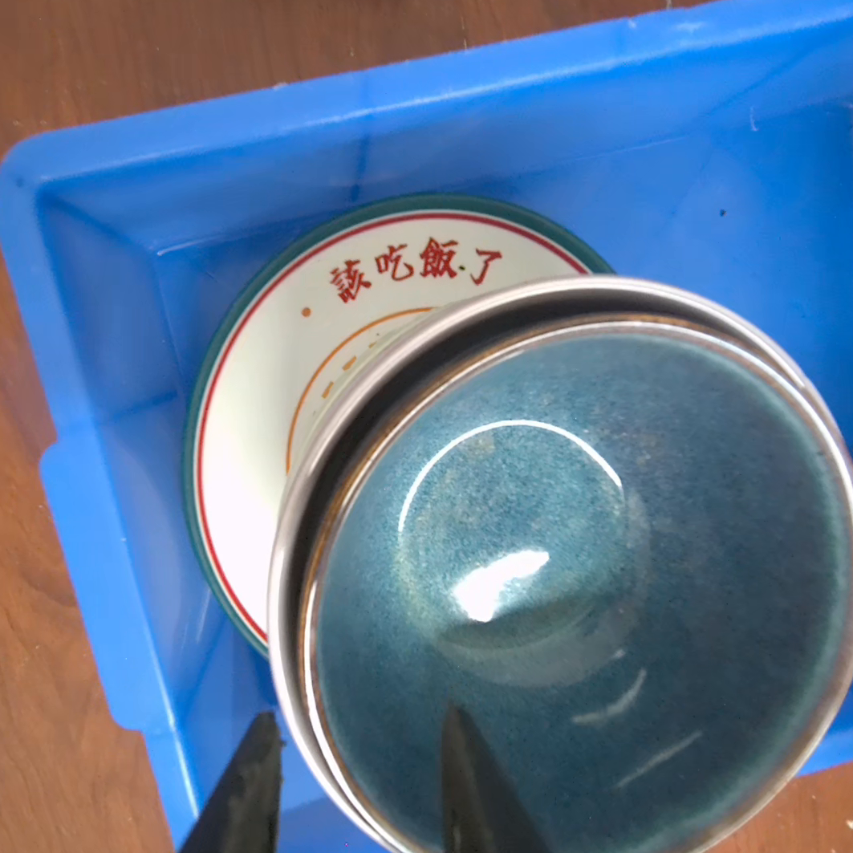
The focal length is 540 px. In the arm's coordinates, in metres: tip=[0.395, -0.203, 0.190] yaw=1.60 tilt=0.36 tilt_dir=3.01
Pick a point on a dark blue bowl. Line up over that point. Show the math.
Dark blue bowl: pixel (566, 576)
Spot straight below the gripper: (336, 497)
Error right in the picture ≈ 0.080 m
Error up in the picture ≈ -0.009 m
Picture right, in the arm's axes = (cos(yaw), sin(yaw)) = (cos(1.60), sin(1.60)) = (-0.029, 1.000)
Picture up, in the arm's axes = (-sin(yaw), cos(yaw)) = (-1.000, -0.029)
Move = error right × picture right + error up × picture up = 0.080 × (-0.029, 1.000) + (-0.009) × (-1.000, -0.029) = (0.007, 0.080) m
Goal = tip + move = (0.395, -0.203) + (0.007, 0.080) = (0.402, -0.123) m
Distance to move = √(0.007² + 0.080²) = 0.080 m
Lined up to begin with (within 0.02 m)? 0.080 ≥ 0.02, so no
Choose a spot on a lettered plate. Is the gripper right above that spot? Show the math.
Lettered plate: pixel (274, 391)
Spot straight below the gripper: (336, 497)
Error right in the picture ≈ -0.026 m
Error up in the picture ≈ 0.050 m
Picture right, in the arm's axes = (cos(yaw), sin(yaw)) = (cos(1.60), sin(1.60)) = (-0.029, 1.000)
Picture up, in the arm's axes = (-sin(yaw), cos(yaw)) = (-1.000, -0.029)
Move = error right × picture right + error up × picture up = -0.026 × (-0.029, 1.000) + 0.050 × (-1.000, -0.029) = (-0.049, -0.027) m
Goal = tip + move = (0.395, -0.203) + (-0.049, -0.027) = (0.346, -0.230) m
Distance to move = √((-0.049)² + (-0.027)²) = 0.056 m
Lined up (within 0.02 m)? 0.056 ≥ 0.02, so no
